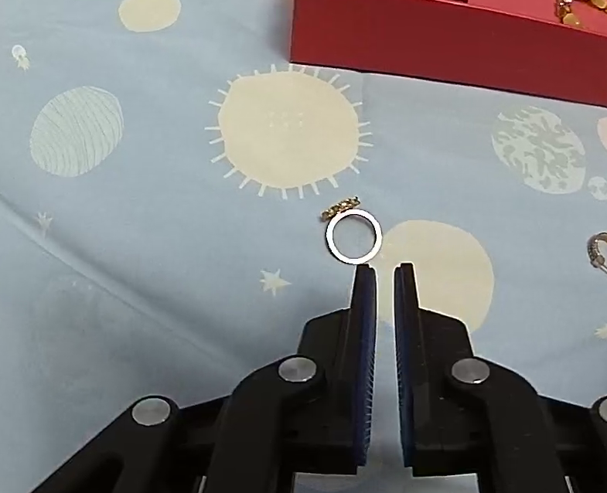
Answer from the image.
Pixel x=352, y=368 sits 0.087 m from the camera.
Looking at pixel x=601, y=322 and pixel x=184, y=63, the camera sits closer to pixel x=601, y=322.
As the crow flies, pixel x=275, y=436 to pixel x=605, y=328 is 0.158 m.
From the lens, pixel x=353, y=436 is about 0.075 m away.
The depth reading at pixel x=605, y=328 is 0.166 m.
